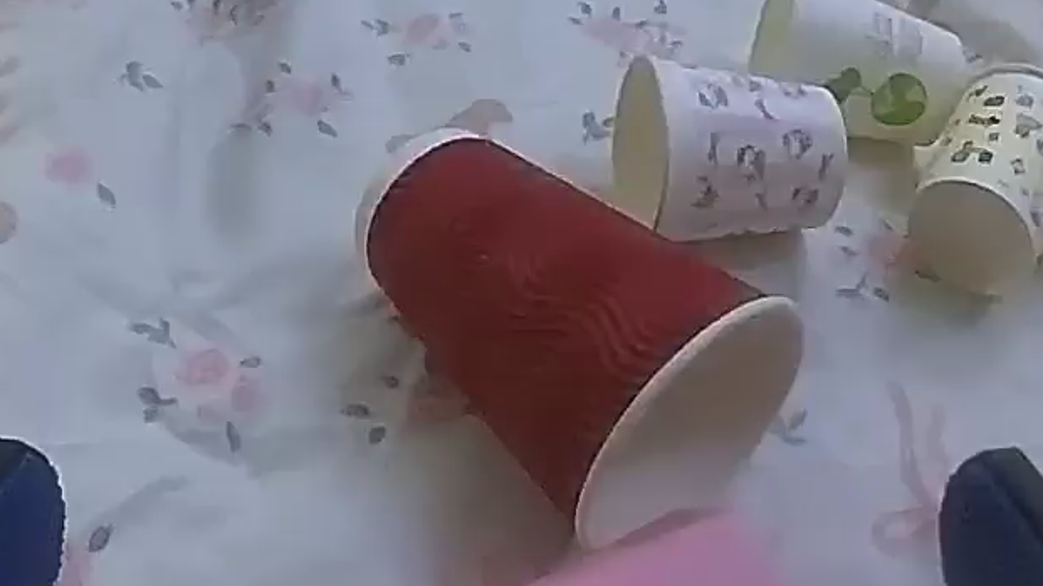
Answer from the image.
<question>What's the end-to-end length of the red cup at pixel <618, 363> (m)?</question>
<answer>0.134m</answer>
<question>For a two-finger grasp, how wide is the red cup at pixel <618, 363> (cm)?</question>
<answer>7.1cm</answer>
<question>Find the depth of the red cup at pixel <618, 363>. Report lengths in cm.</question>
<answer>24.6cm</answer>
